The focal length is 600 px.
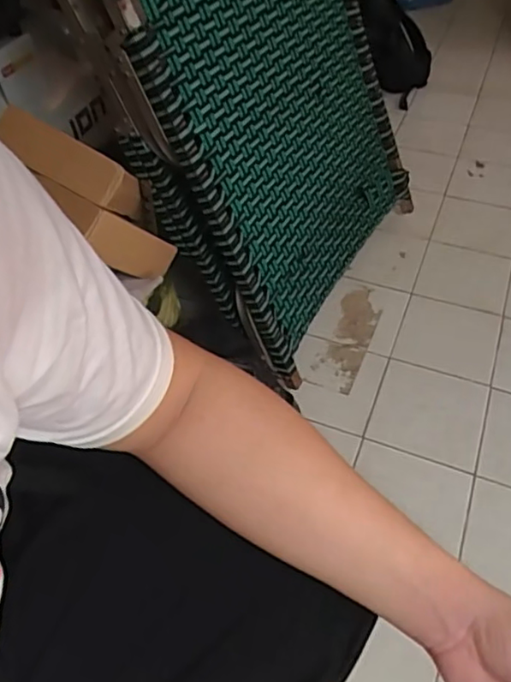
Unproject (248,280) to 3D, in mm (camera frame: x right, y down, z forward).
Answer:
(-12, -107, 1034)

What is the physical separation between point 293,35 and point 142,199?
423 millimetres

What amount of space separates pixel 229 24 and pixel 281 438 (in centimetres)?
75.9

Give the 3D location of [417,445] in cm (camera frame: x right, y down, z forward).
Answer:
(30.2, 19.1, 113.1)

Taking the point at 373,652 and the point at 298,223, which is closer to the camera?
the point at 373,652

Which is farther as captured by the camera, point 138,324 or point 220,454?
point 220,454

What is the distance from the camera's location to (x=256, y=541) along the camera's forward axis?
0.441m

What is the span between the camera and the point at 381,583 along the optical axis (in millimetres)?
418

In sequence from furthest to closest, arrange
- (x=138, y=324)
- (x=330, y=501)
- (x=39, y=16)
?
1. (x=39, y=16)
2. (x=330, y=501)
3. (x=138, y=324)

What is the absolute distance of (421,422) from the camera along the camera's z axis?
1.165m

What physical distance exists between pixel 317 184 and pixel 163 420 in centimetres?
88.3

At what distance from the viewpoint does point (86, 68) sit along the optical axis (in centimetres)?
131.7

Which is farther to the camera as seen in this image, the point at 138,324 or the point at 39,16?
the point at 39,16

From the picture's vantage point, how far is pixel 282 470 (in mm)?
419

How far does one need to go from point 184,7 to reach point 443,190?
1.052 meters

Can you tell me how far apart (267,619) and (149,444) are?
0.145m

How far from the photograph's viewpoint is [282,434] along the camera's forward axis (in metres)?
0.427

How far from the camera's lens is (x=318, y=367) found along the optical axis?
1254 mm

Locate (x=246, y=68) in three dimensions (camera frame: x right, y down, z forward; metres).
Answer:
(-0.014, -0.457, 0.961)

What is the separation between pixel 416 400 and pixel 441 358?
4.88 inches

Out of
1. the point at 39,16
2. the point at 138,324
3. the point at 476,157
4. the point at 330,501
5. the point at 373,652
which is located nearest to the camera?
the point at 138,324

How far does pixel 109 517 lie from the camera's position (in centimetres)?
44.6

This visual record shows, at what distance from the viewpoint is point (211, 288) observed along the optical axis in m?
1.094
